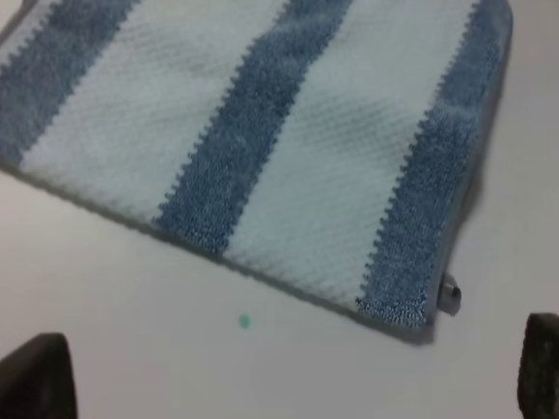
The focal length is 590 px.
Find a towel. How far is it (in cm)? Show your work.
Pixel: (286, 124)
Edges: (8, 29), (475, 164)
Apparent size = sqrt((475 - 8)^2 + (164 - 29)^2) = 486 px
Real size: about 33.2 cm
Depth = focal length * real size / apparent size = 590 * 33.2 / 486 = 40.3 cm
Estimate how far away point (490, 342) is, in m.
0.401
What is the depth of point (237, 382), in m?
0.362
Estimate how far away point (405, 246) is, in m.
0.398
